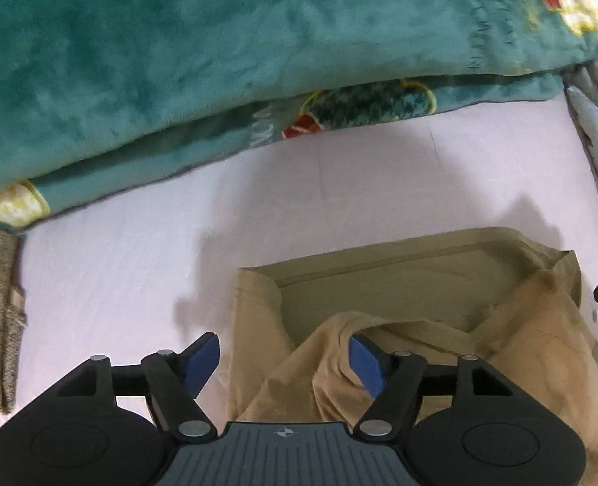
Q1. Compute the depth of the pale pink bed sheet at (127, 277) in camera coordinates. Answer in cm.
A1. Around 25.3 centimeters.

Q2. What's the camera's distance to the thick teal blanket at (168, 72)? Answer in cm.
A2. Maybe 17.1 centimeters.

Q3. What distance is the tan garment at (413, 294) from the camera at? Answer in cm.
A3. Around 24.4 centimeters.

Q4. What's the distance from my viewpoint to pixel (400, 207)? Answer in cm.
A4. Estimated at 27.1 centimeters.

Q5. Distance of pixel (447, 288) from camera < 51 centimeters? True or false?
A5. true

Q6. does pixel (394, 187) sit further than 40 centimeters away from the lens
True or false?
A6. false

